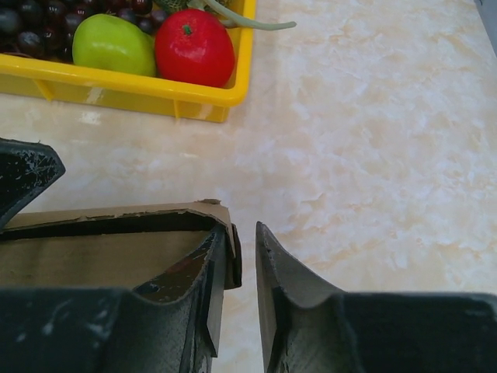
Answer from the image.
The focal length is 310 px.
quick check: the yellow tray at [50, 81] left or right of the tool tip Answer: Left
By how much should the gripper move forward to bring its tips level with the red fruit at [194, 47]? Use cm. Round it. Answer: Approximately 19 centimetres
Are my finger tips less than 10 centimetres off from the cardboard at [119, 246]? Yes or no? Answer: Yes
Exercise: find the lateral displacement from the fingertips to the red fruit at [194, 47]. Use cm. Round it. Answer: Left 4 centimetres
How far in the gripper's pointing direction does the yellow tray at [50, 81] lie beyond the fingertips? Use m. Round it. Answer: Approximately 0.16 metres
